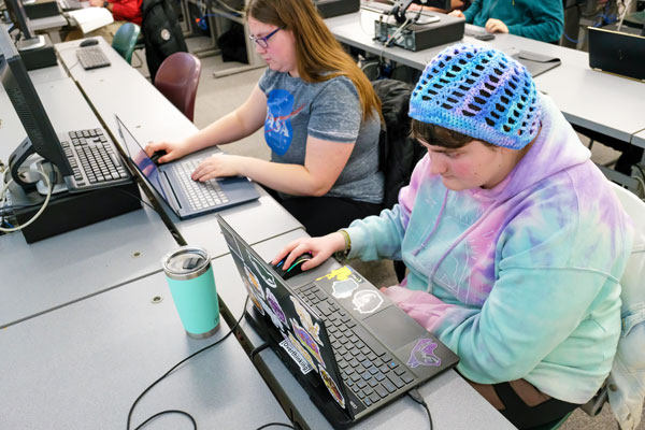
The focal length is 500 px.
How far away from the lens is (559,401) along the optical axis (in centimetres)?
96

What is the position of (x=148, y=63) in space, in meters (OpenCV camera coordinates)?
(-1.29, -1.12, 3.69)

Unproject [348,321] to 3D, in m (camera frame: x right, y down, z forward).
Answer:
(0.05, 0.20, 0.94)

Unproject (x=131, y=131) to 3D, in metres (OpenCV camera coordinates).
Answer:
(-0.72, -0.31, 1.87)

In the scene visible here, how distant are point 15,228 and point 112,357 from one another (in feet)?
1.75

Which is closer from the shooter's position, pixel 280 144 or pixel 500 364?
pixel 500 364

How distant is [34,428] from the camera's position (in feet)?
2.73

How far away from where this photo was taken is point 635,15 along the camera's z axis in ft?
11.3

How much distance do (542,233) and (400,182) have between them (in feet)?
2.60

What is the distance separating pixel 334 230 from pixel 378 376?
2.52ft

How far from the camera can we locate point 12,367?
95cm

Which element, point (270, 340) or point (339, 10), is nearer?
point (270, 340)

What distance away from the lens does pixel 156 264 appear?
3.94 feet

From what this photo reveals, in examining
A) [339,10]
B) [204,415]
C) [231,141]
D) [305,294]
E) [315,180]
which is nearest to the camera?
[204,415]

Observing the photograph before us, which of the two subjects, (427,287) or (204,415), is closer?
(204,415)

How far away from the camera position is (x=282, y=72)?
5.26ft

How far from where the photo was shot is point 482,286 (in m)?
0.97

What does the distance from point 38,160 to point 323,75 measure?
33.2 inches

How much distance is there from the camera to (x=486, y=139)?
768mm

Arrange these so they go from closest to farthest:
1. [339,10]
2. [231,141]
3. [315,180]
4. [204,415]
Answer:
[204,415] → [315,180] → [231,141] → [339,10]

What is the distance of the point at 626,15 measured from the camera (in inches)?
140

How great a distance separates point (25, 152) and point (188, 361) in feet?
2.43

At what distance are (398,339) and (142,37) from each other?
12.6 feet
